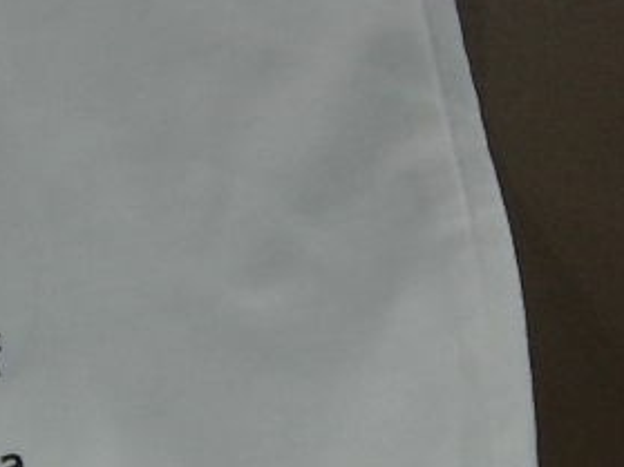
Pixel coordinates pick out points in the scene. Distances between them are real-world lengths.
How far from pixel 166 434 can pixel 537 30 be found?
0.107m

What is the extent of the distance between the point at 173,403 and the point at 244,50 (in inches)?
2.81

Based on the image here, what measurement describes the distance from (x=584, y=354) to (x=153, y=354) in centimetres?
8.4

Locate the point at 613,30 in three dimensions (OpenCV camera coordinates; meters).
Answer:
(0.057, -0.038, 0.199)

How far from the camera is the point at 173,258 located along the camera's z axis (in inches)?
8.09

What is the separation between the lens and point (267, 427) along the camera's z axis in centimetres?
20.1

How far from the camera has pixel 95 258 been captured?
207 mm

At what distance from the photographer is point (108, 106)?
8.21 inches

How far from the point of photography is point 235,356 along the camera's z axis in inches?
7.98

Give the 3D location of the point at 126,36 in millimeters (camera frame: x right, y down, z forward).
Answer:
(-37, -39, 209)

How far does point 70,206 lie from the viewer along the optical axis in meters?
0.208

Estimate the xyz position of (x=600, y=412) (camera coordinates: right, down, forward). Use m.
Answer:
(0.055, 0.034, 0.197)

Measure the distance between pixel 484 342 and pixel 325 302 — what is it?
3.1cm

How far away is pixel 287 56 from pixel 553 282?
6.8 centimetres

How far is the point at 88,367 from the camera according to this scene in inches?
8.12

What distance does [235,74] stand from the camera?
0.206m

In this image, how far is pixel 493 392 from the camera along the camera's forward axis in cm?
19.6
